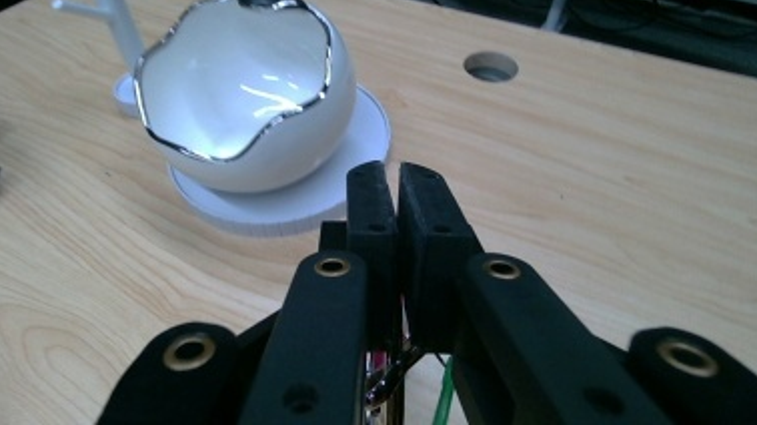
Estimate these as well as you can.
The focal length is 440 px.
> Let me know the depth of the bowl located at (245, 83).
It's about 31.5 cm away.
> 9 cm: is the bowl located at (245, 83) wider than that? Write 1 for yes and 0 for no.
1
